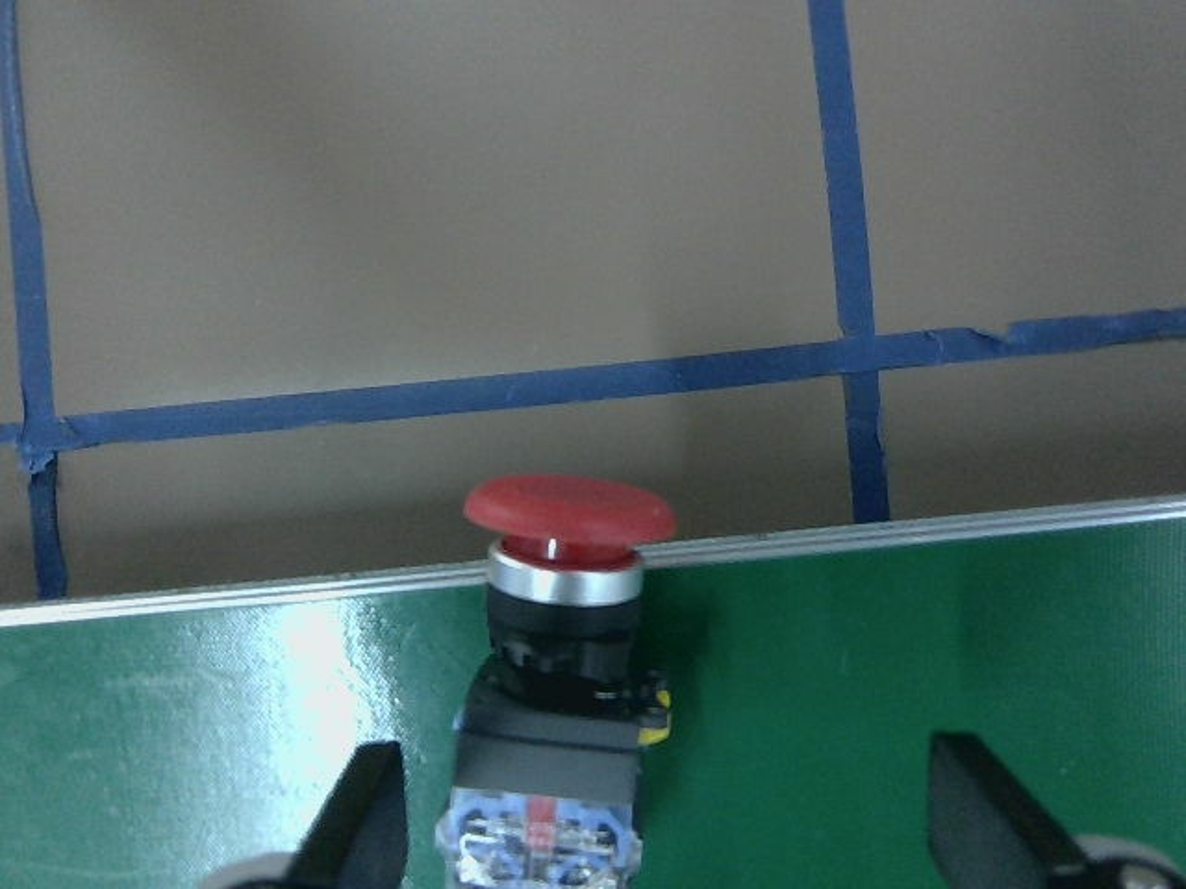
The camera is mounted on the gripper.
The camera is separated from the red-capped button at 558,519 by 16.8cm.
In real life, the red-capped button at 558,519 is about 4.2cm long.
